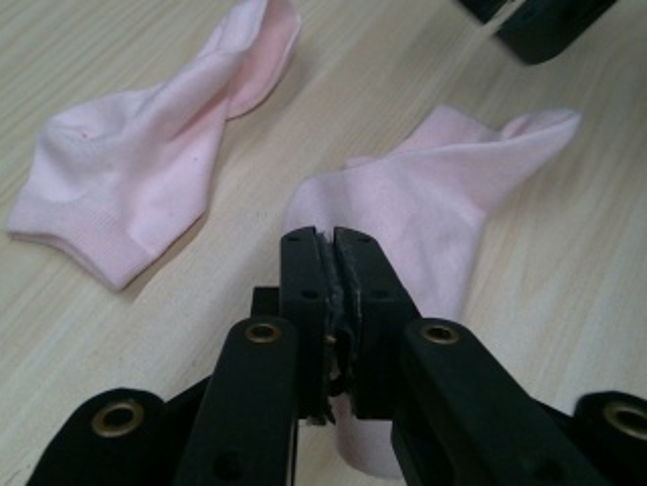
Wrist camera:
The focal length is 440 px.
How far does the camera sit from pixel 326,165?
Answer:
Somewhere near 19.7 cm.
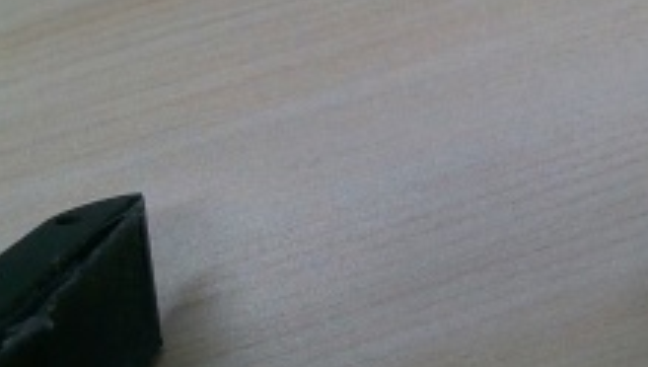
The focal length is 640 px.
How far does the camera sit from pixel 78,338?
Answer:
Somewhere near 7.4 cm.
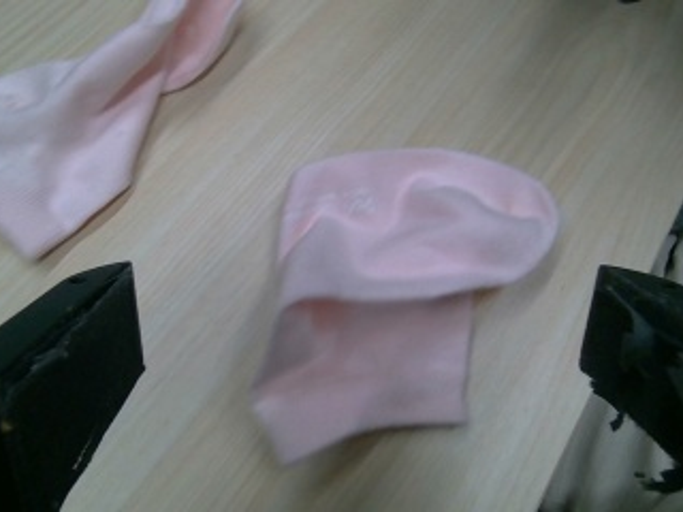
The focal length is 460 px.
How far does the camera sit from pixel 90,62?
Answer:
Somewhere near 18.0 cm.
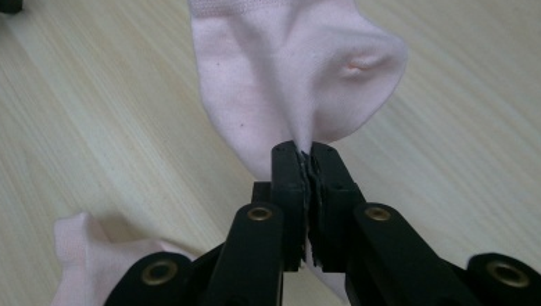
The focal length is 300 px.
How far does the camera sit from pixel 54,7?
Answer:
Somewhere near 24.7 cm.
